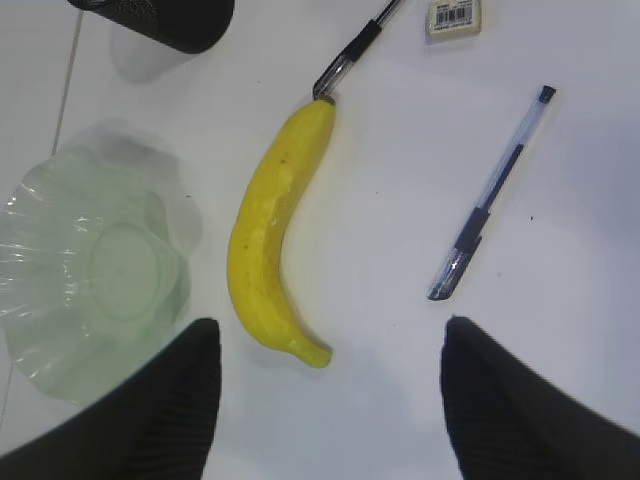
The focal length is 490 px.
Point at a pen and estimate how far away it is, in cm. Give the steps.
Location: (467, 242)
Edge pixels: (436, 300), (550, 87)
Size in pixels = sqrt((550 - 436)^2 + (300 - 87)^2) = 242 px
Physical size ≈ 15.0 cm
Depth = focal length * physical size / size in pixels = 490 * 15.0 / 242 = 30.4 cm
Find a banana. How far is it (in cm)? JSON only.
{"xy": [285, 170], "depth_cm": 35.0}
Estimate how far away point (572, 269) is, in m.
0.298
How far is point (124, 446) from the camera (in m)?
0.068
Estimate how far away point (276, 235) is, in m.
0.368
